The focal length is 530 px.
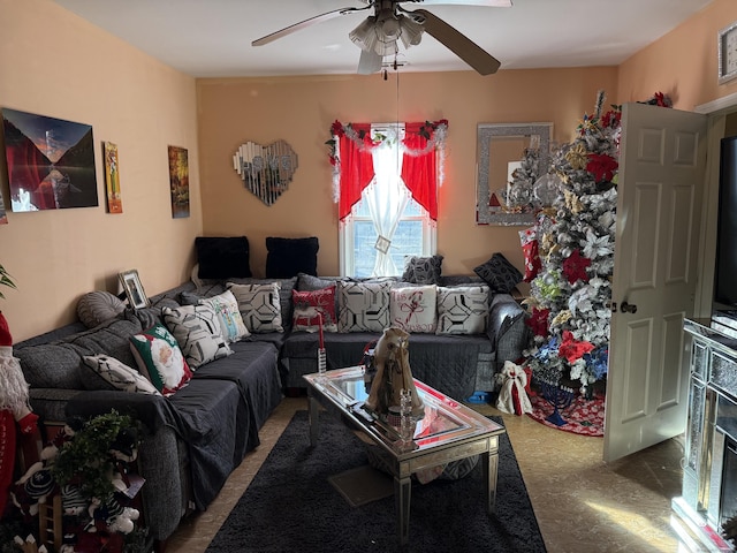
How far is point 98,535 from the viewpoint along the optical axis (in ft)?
6.88

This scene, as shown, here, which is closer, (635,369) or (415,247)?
(635,369)

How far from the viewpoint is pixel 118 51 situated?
363 cm

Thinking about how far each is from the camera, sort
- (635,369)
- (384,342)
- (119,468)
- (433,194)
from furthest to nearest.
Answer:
(433,194)
(635,369)
(384,342)
(119,468)

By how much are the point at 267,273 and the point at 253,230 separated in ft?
1.51

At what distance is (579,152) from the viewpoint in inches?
142

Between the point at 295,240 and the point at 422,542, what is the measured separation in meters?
2.98

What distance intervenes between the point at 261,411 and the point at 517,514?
5.64ft

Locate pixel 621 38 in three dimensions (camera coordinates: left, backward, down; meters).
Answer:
(-1.77, -3.74, -1.67)

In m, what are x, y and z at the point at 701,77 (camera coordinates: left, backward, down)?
(-1.96, -3.14, -1.17)

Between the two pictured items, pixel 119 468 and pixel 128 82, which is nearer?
pixel 119 468

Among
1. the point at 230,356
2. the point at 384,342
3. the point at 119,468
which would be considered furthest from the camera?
the point at 230,356

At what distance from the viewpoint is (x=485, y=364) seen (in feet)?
12.9

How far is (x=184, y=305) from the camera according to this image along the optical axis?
386cm

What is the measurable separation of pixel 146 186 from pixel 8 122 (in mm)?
1379

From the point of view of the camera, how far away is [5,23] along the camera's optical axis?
8.77 feet

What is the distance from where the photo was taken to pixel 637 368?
10.0 ft

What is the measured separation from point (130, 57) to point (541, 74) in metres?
3.27

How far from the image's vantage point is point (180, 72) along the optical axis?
455 centimetres

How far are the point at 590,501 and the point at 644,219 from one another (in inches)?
59.8

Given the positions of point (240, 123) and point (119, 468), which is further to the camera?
point (240, 123)

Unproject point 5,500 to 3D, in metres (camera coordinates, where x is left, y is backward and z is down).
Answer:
(1.49, -2.20, 0.92)

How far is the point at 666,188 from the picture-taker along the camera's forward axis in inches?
117
